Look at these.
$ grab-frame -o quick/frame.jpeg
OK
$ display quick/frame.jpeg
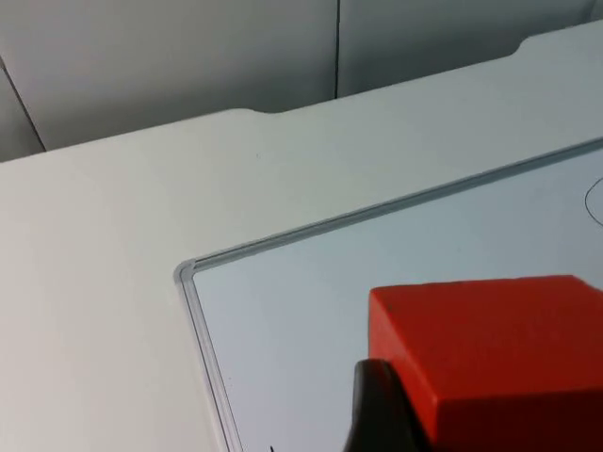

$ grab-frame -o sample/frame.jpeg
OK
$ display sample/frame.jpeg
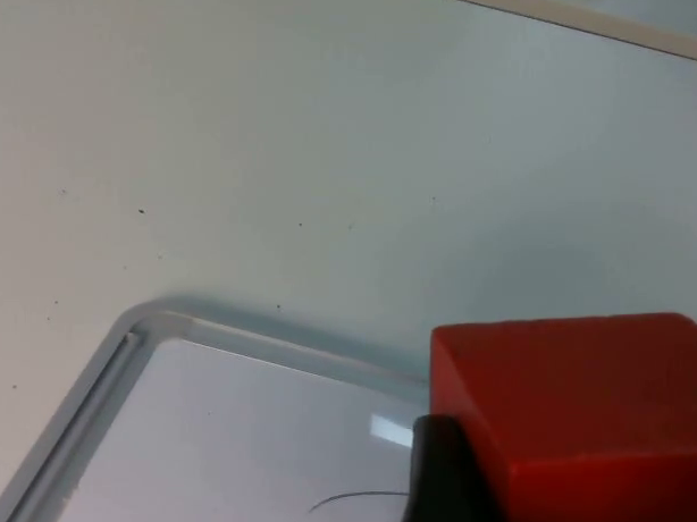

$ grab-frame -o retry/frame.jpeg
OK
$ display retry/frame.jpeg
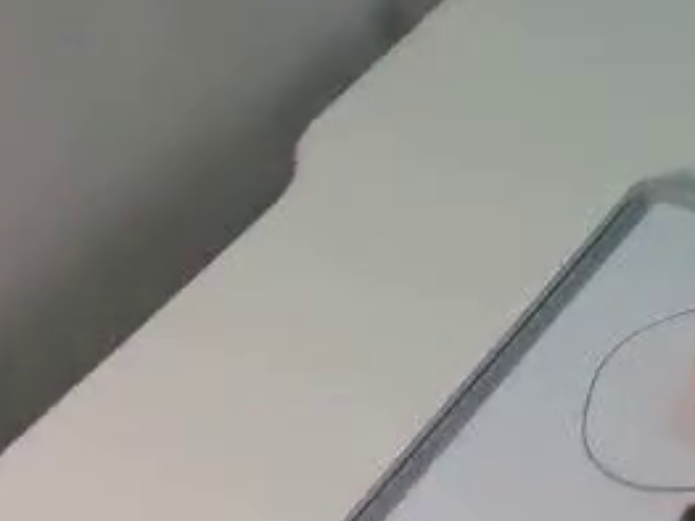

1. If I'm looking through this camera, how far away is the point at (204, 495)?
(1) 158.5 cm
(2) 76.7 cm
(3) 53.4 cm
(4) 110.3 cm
2
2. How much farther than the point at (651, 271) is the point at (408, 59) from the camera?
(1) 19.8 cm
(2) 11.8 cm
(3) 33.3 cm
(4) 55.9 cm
1
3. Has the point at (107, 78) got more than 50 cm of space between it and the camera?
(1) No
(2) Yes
2
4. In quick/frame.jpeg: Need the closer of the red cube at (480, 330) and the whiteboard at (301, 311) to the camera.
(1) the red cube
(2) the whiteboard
1
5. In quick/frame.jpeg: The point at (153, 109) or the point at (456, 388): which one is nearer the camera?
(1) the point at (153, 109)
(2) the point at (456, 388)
2
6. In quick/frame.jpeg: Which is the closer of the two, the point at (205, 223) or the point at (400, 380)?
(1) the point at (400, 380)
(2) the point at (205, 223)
1
